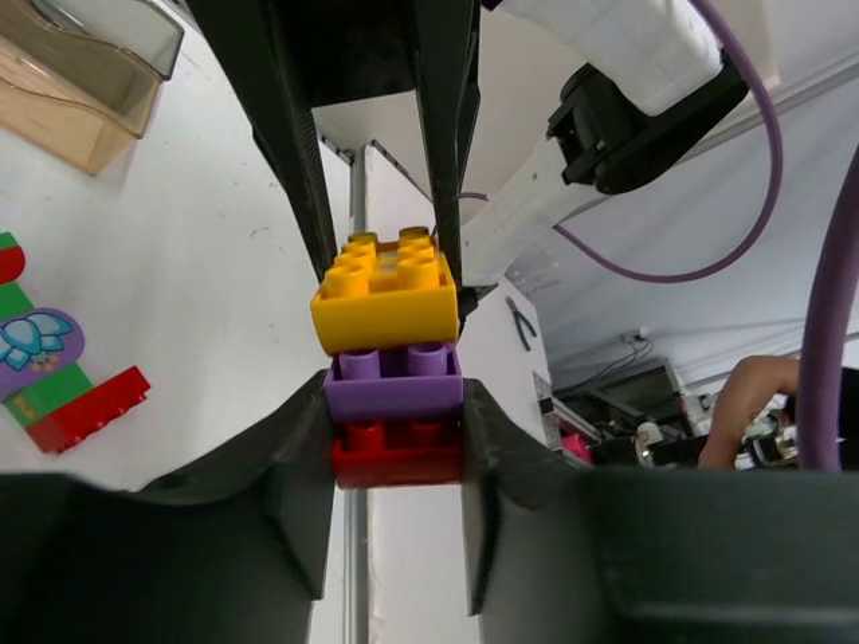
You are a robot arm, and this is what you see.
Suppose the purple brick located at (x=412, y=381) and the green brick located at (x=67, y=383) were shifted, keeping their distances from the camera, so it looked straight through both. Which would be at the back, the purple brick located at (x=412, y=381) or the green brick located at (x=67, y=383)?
The green brick.
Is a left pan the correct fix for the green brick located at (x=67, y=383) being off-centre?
Yes.
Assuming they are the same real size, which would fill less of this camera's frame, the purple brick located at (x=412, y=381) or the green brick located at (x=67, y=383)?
The green brick.
